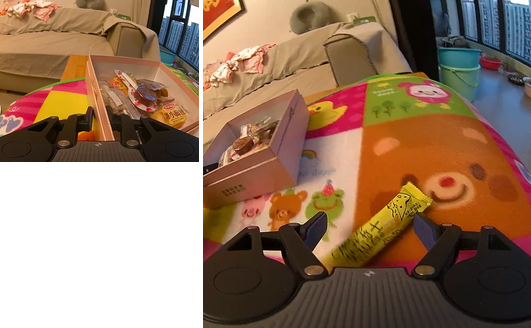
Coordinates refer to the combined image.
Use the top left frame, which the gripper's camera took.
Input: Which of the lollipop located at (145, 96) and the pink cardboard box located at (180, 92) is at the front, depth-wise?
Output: The lollipop is nearer the lens.
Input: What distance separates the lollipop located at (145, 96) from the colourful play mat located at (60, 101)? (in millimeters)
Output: Roughly 151 mm in a straight line.
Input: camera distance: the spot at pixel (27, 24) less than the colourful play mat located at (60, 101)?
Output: No
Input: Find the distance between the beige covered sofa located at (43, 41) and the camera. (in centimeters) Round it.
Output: I'd say 79 cm.
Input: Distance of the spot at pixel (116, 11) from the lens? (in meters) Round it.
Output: Around 1.38 m.
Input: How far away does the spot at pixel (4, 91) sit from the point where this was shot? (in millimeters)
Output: About 804 mm.
